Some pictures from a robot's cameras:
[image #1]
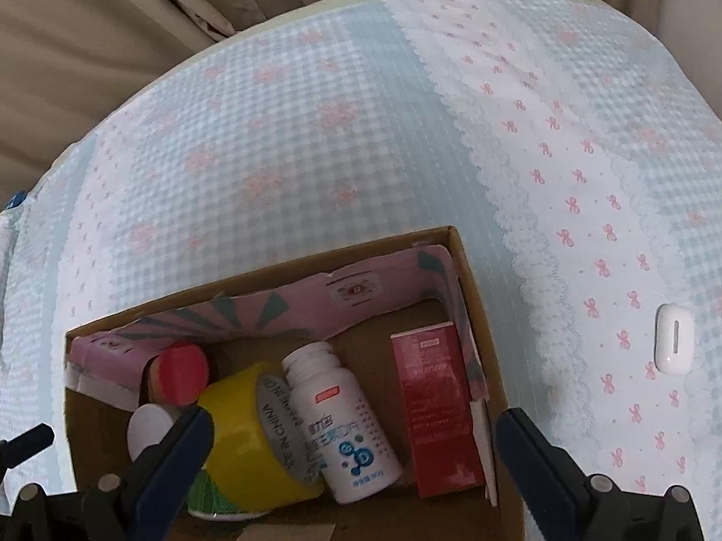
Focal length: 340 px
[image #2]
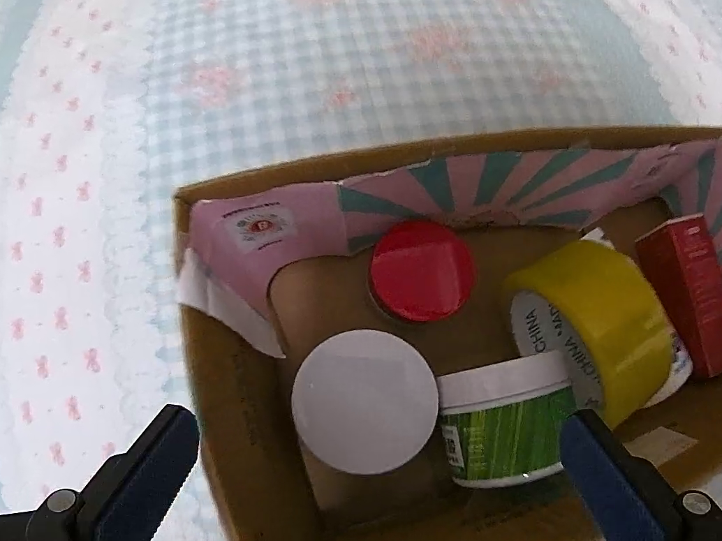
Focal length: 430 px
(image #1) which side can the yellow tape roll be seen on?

left

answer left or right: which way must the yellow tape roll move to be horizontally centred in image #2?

left

